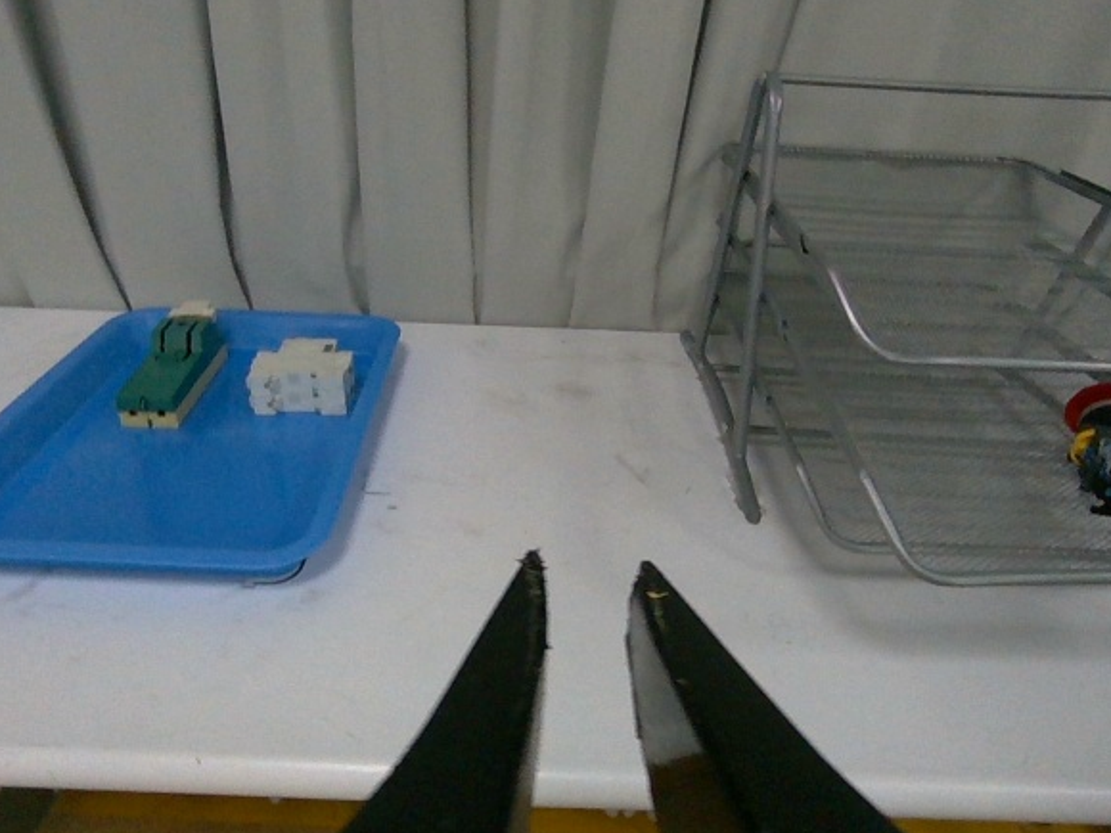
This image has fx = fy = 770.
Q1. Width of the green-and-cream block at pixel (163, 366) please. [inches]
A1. 2.0 inches.

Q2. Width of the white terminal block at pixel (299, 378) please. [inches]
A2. 3.2 inches.

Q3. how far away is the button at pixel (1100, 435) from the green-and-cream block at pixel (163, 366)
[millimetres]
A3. 616 millimetres.

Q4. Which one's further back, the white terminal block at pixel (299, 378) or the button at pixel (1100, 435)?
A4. The white terminal block.

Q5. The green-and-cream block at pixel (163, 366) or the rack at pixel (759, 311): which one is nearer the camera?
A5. The rack.

